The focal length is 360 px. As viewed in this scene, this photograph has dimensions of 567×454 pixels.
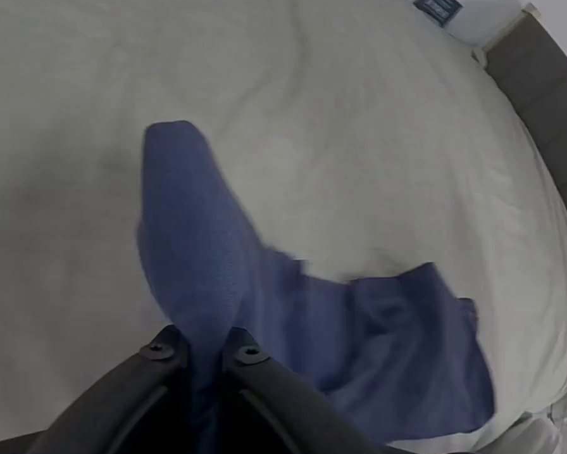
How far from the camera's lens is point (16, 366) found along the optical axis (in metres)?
0.155

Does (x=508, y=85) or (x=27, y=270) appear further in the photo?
(x=508, y=85)

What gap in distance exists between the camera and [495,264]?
0.544m

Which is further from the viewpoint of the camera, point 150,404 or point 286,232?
point 286,232

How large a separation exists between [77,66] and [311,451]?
0.299 metres

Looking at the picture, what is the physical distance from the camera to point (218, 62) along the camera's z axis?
0.332 m

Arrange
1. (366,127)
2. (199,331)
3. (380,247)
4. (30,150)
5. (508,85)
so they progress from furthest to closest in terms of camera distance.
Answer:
(508,85)
(366,127)
(380,247)
(30,150)
(199,331)

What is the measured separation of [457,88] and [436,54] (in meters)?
0.128

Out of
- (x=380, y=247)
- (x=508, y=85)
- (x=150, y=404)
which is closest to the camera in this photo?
(x=150, y=404)

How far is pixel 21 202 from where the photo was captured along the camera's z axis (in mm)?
184

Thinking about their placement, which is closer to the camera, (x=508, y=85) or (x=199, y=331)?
(x=199, y=331)

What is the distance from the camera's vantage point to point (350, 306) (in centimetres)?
30.0

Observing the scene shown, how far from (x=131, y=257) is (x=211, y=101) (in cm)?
16.4

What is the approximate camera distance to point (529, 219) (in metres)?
0.721

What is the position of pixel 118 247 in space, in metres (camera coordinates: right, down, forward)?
(-0.105, 0.016, 0.216)

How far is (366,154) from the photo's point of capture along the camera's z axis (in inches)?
16.57

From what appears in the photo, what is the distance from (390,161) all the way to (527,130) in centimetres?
89.3

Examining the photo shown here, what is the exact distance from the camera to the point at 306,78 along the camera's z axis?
16.19 inches

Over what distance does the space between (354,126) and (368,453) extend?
410 millimetres

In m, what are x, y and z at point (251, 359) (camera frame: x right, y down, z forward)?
(-0.007, 0.035, 0.091)

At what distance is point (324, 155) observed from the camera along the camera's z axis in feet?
1.222

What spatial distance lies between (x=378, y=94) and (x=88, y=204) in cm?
44.2

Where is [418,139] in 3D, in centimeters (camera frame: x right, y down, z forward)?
(21.1, -12.6, 52.4)
